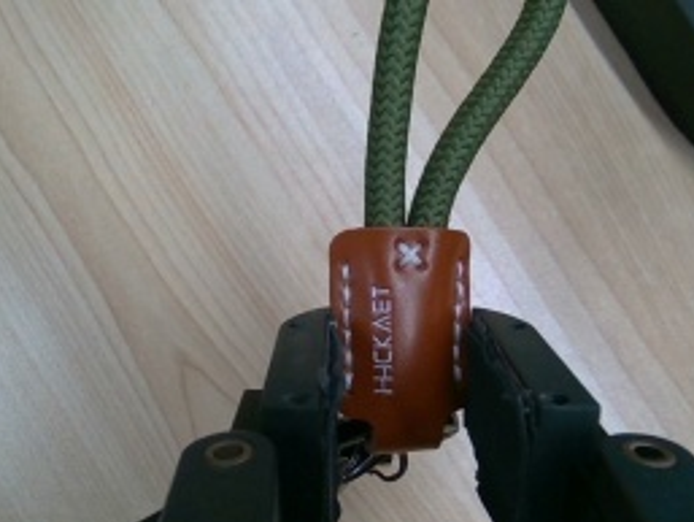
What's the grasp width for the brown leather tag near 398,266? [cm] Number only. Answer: 1.9
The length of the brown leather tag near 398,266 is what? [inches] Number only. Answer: 1.4
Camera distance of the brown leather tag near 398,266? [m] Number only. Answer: 0.092
